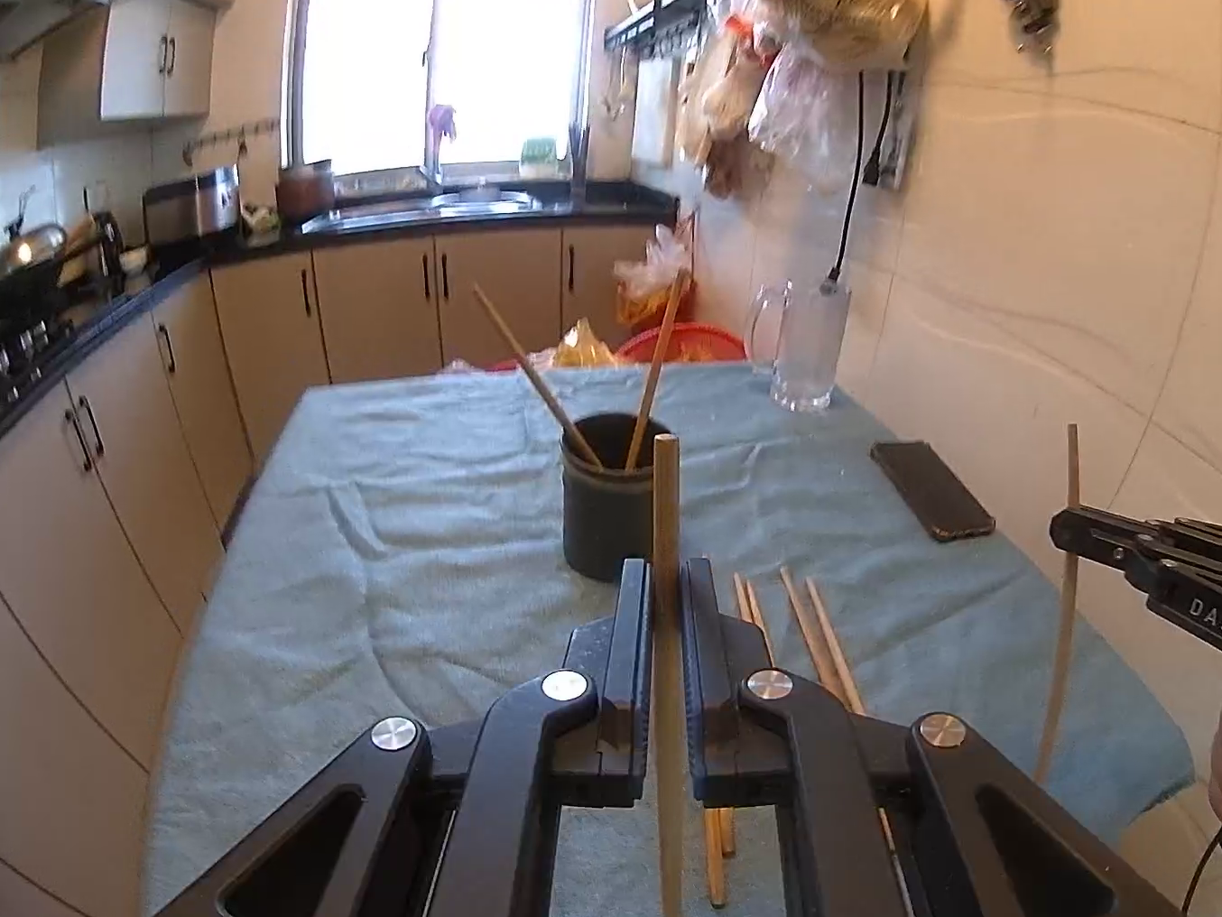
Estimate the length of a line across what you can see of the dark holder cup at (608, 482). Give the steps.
Real size: about 12.3 cm
Edges: (595, 578), (618, 413)
Apparent size = sqrt((618 - 595)^2 + (578 - 413)^2) = 167 px
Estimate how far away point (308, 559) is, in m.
0.367
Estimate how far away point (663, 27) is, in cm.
133.6
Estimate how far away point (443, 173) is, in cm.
179.9
